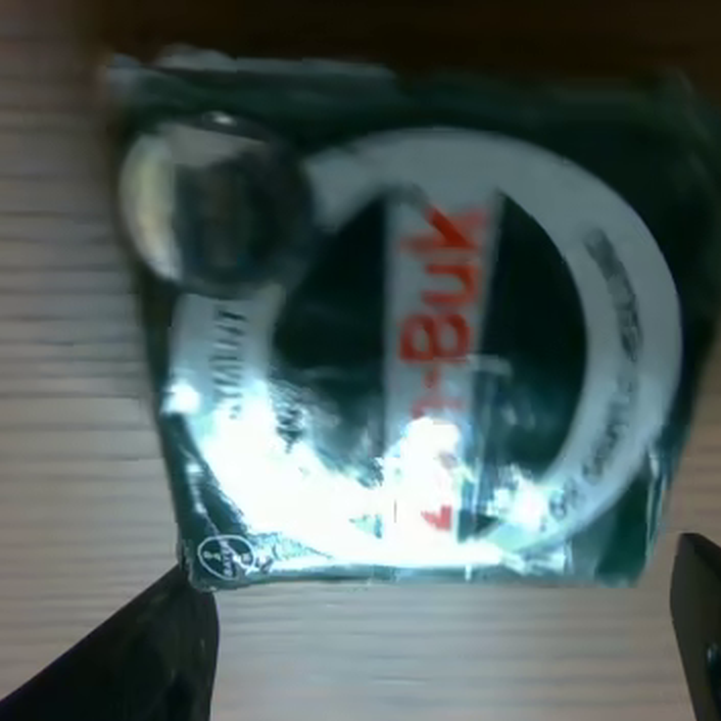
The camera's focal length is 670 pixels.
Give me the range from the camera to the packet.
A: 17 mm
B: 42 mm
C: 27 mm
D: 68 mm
D: 68 mm

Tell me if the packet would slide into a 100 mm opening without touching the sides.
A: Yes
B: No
A: Yes

